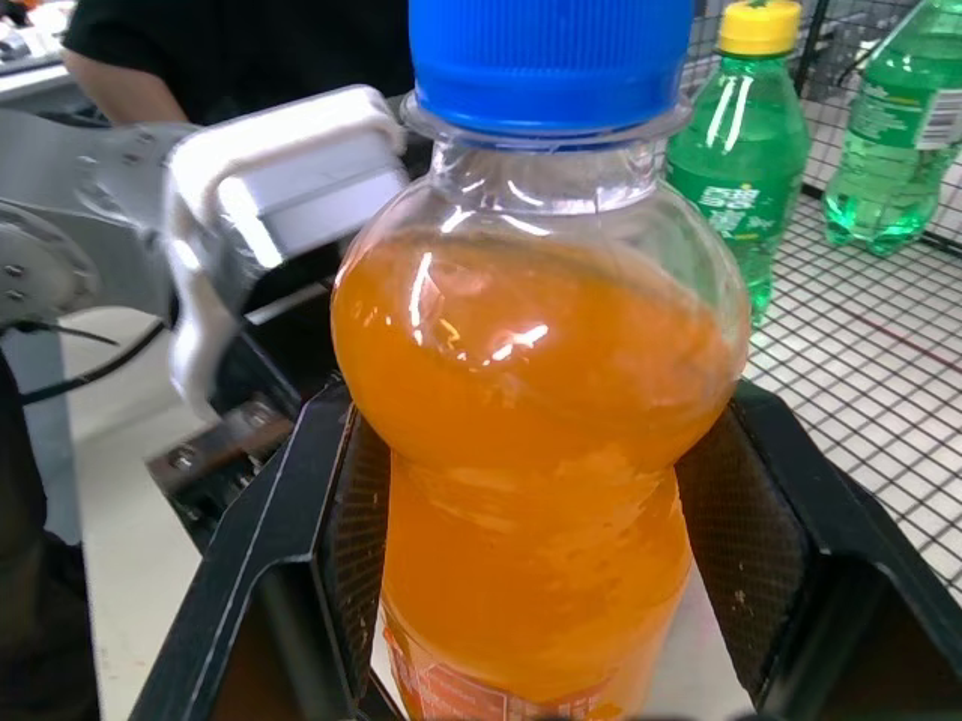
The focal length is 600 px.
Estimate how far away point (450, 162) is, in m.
0.07
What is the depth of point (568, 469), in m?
0.07
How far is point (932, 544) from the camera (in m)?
0.22
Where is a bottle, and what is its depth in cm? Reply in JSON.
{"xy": [538, 311], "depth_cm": 6.4}
